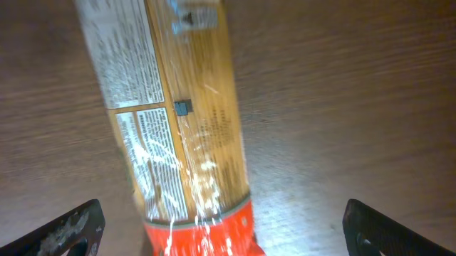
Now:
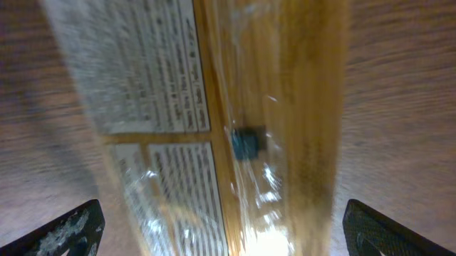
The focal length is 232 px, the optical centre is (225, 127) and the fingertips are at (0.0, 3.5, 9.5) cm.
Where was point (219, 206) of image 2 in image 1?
[172, 142]
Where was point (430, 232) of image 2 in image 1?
[324, 182]
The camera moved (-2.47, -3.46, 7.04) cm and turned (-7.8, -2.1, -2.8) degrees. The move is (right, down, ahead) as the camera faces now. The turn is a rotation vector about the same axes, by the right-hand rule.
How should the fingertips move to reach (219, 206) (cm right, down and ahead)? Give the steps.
In image 1: (172, 142)
Lens distortion: small
Without the rotation = (172, 142) rotated by (7.8, 2.1, 2.8) degrees = (181, 108)
Disparity in y = 108 - 206 = -98 px
Pixels from centre = 108 - 127 = -19 px
Depth = (focal length * move down - pixels from centre * move ahead) / disparity = (232 * (-3.46) - (-19) * 7.04) / (-98) = (-802.72 - (-133.76)) / (-98) = -668.96 / (-98) = 6.8 cm
Right of the camera = (x - centre x) * depth / focal length = (219 - 225) * 6.8 / 232 = -0.2 cm
Down from the camera = (y - centre y) * depth / focal length = (206 - 127) * 6.8 / 232 = 2.3 cm
Offset = (right, down, depth) - fingertips = (-0.2, 2.3, 6.8) - (0.0, 3.5, 9.5) = (-0.2, -1.2, -2.7) cm
Between the fingers? no
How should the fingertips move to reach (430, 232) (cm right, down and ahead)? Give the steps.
In image 1: (324, 182)
Lens distortion: small
Without the rotation = (324, 182) rotated by (7.8, 2.1, 2.8) degrees = (330, 155)
Disparity in x = 330 - 430 = -100 px
Pixels from centre = 330 - 225 = 105 px
Depth = (focal length * move right - pixels from centre * move ahead) / disparity = (232 * (-2.47) - 105 * 7.04) / (-100) = (-573.04 - 739.2) / (-100) = -1312.24 / (-100) = 13.1 cm
Right of the camera = (x - centre x) * depth / focal length = (430 - 225) * 13.1 / 232 = 11.6 cm
Down from the camera = (y - centre y) * depth / focal length = (232 - 127) * 13.1 / 232 = 5.9 cm
Offset = (right, down, depth) - fingertips = (11.6, 5.9, 13.1) - (0.0, 3.5, 9.5) = (11.6, 2.4, 3.6) cm
Between the fingers? no
